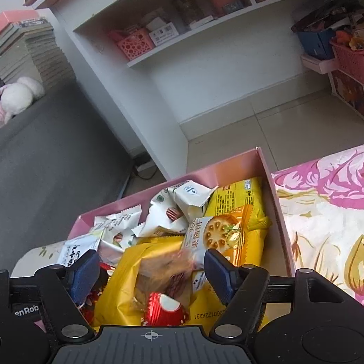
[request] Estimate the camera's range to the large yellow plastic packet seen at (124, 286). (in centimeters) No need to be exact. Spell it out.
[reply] twenty centimetres
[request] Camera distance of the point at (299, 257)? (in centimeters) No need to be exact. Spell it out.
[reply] nineteen centimetres
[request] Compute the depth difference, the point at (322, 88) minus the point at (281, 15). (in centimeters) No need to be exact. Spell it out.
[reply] fifteen centimetres
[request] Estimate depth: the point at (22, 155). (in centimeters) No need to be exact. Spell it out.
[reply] sixty centimetres
